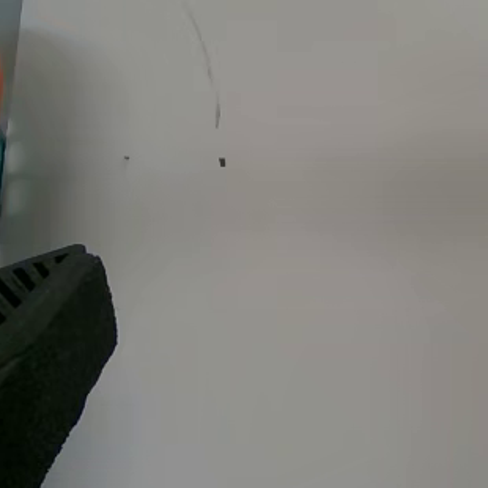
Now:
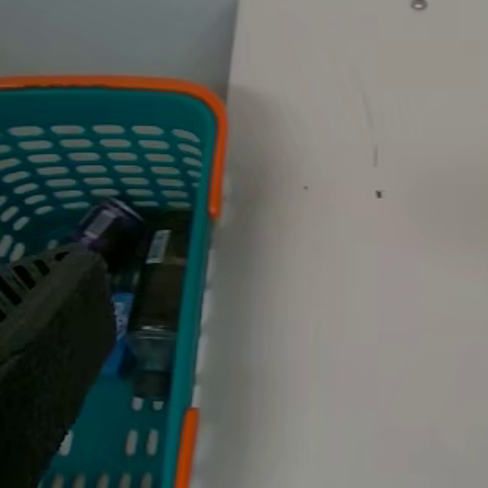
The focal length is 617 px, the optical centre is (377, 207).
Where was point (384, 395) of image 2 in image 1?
[233, 417]
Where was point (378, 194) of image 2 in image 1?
[223, 165]
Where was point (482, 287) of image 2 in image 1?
[351, 271]
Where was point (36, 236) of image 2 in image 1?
out of view
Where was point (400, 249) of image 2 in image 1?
[249, 230]
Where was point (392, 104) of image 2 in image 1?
[237, 52]
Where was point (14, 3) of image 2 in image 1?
out of view
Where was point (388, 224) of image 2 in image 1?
[233, 200]
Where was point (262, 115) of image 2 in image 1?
[66, 68]
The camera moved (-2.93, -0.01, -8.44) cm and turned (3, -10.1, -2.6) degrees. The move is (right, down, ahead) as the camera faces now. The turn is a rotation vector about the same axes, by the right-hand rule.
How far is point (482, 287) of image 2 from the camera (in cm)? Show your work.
Match in image 1: (351, 271)
Lens distortion: small
With the camera's turn undone = (351, 271) rotated by (-3, 10.1, 2.6) degrees = (457, 306)
Disparity in x = 457 - 482 = -25 px
Pixels from centre = 457 - 377 = 80 px
Depth = (focal length × move right - pixels from centre × move ahead) / disparity = (617 × (-2.93) - 80 × (-8.44)) / (-25) = (-1807.81 - (-675.2)) / (-25) = -1132.61 / (-25) = 45.3 cm
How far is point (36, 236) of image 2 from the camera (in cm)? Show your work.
Match in image 1: out of view, so can't triangulate
Estimated depth ≈ 59.5 cm
